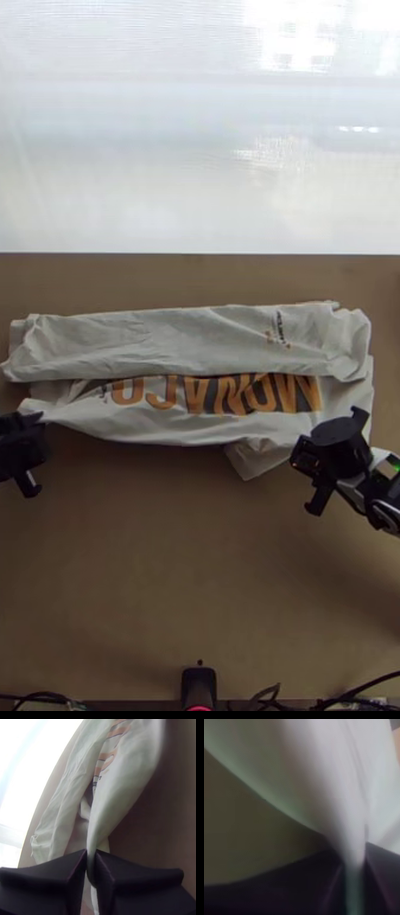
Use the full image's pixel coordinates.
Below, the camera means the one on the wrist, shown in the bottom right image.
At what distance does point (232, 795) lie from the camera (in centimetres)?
11.6

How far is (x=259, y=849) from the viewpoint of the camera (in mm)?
120

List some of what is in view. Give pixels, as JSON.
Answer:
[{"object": "shirt", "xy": [293, 729]}]

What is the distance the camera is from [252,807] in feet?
0.388

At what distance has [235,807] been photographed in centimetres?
11.8

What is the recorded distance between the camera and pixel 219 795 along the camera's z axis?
0.115m

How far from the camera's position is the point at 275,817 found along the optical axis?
0.121m
